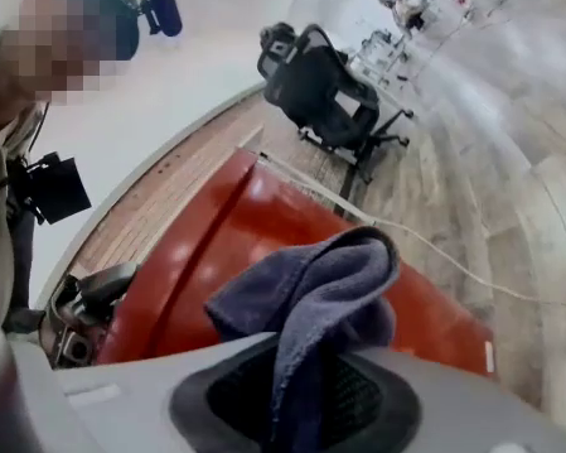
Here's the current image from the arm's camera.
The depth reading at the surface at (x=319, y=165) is 5.8 ft.
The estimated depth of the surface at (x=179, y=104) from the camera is 4.8 ft.
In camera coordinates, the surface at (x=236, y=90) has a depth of 5.8 ft.
